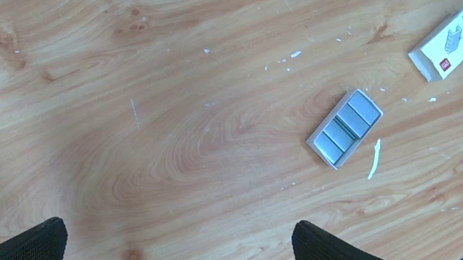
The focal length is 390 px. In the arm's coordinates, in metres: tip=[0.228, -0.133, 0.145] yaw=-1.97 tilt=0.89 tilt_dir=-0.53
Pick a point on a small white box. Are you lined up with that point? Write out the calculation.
Small white box: at (459, 35)
Where the gripper would land if lowered vertically: (152, 202)
Offset right in the picture ~ 0.238 m
Offset up in the picture ~ 0.134 m
Picture right, in the arm's axes = (cos(yaw), sin(yaw)) = (cos(-1.97), sin(-1.97)) = (-0.389, -0.921)
Picture up, in the arm's axes = (-sin(yaw), cos(yaw)) = (0.921, -0.389)
Move = offset right * picture right + offset up * picture up = 0.238 * (-0.389, -0.921) + 0.134 * (0.921, -0.389) = (0.031, -0.271) m
Goal = tip + move = (0.228, -0.133) + (0.031, -0.271) = (0.259, -0.404) m
Length of the move = sqrt(0.031**2 + (-0.271)**2) = 0.273 m
Lined up (within 0.02 m)? 0.273 >= 0.02, so no
